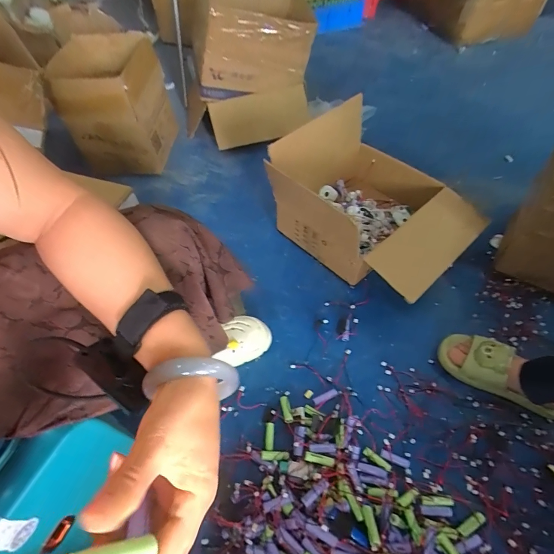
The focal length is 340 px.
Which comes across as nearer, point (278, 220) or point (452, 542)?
point (452, 542)

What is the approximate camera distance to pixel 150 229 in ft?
1.13

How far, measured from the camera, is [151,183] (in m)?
1.06

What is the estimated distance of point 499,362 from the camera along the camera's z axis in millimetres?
644

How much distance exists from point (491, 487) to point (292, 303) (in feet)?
1.65

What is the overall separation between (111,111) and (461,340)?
1.04 m

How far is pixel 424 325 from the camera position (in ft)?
2.54

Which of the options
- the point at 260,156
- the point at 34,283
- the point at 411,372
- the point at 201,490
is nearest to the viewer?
the point at 201,490

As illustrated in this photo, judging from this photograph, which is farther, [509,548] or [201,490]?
[509,548]

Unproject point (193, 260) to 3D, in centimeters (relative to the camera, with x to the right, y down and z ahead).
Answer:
(-9.4, -1.8, 37.6)

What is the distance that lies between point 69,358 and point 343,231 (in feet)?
1.68

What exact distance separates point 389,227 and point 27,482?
2.786 ft

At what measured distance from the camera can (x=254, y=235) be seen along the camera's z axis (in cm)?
95.3

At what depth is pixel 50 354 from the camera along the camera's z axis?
1.168 ft

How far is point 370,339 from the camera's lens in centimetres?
74.8

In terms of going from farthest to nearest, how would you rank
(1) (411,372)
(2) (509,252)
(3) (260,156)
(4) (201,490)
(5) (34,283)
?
(3) (260,156) > (2) (509,252) > (1) (411,372) > (5) (34,283) > (4) (201,490)

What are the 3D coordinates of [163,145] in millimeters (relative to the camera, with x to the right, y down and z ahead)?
(-353, -408, 1048)

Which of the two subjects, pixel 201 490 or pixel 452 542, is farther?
pixel 452 542

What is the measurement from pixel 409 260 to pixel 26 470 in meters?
0.82

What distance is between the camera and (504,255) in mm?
801

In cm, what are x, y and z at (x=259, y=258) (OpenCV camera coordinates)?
(-4.8, -5.1, 92.7)

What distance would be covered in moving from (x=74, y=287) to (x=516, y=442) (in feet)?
2.50

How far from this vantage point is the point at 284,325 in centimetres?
76.5
